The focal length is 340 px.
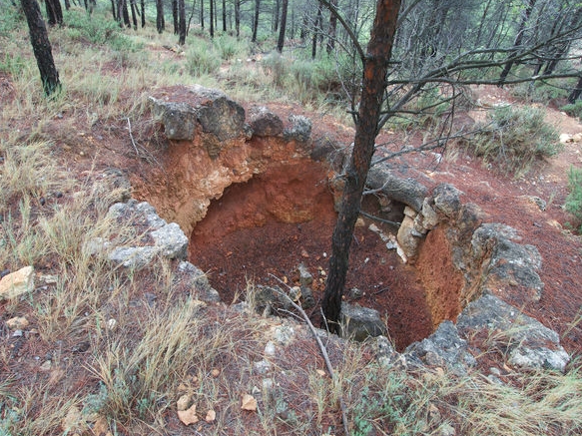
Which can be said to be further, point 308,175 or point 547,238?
point 308,175

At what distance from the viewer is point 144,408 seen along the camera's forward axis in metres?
1.70

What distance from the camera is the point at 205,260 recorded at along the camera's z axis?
4965mm

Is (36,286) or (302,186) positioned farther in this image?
(302,186)

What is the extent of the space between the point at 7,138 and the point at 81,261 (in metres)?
2.11

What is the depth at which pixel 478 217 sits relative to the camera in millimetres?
3715

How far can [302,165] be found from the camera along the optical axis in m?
5.38

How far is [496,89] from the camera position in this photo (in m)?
10.1

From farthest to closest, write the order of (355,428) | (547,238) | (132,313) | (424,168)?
(424,168) > (547,238) > (132,313) > (355,428)

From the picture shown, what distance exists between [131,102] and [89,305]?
3.30 meters

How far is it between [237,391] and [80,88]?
4.53m

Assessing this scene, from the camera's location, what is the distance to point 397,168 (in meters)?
4.73

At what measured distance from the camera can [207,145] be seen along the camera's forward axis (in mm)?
4773

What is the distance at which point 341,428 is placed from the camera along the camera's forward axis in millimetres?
1755

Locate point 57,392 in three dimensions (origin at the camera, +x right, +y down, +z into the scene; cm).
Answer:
(-117, 88, 173)

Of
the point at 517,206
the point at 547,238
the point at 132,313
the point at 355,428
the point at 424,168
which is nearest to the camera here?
the point at 355,428

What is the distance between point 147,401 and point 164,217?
2.97m

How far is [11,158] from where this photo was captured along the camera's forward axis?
3.18m

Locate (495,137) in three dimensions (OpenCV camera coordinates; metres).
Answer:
(3.46, -1.37, 5.81)

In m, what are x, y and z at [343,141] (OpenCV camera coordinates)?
(0.80, -1.17, 5.21)

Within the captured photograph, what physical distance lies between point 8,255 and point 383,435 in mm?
2618

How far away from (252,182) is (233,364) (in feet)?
12.5

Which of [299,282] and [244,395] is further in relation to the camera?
[299,282]
